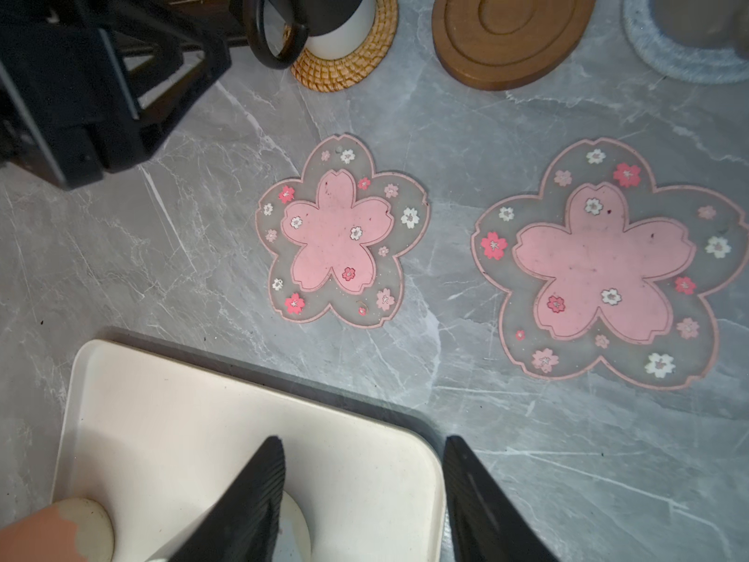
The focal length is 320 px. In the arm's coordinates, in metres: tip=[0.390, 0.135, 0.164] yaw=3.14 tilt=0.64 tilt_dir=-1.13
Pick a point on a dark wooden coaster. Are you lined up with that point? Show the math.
Dark wooden coaster: at (503, 41)
Spot straight below the gripper: (422, 364)
Offset right in the image ≈ 0.066 m
Offset up in the image ≈ 0.220 m
Image right, in the arm's axes = (cos(yaw), sin(yaw)) = (cos(3.14), sin(3.14)) = (-1.000, 0.002)
Image up, in the arm's axes = (-sin(yaw), cos(yaw)) = (-0.002, -1.000)
Move = offset right × image right + offset up × image up = 0.066 × (-1.000, 0.002) + 0.220 × (-0.002, -1.000) = (-0.066, -0.220) m
New position = tip + move = (0.390, 0.135) + (-0.066, -0.220) = (0.324, -0.085) m
Length of the move = √((-0.066)² + (-0.220)²) = 0.230 m
Lined up (within 0.02 m)? 0.230 ≥ 0.02, so no
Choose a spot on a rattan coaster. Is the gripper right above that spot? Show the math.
Rattan coaster: at (322, 75)
Spot straight below the gripper: (422, 364)
Offset right in the image ≈ -0.079 m
Offset up in the image ≈ 0.230 m
Image right, in the arm's axes = (cos(yaw), sin(yaw)) = (cos(3.14), sin(3.14)) = (-1.000, 0.002)
Image up, in the arm's axes = (-sin(yaw), cos(yaw)) = (-0.002, -1.000)
Move = offset right × image right + offset up × image up = -0.079 × (-1.000, 0.002) + 0.230 × (-0.002, -1.000) = (0.079, -0.230) m
New position = tip + move = (0.390, 0.135) + (0.079, -0.230) = (0.469, -0.095) m
Length of the move = √(0.079² + (-0.230)²) = 0.243 m
Lined up (within 0.02 m)? 0.243 ≥ 0.02, so no
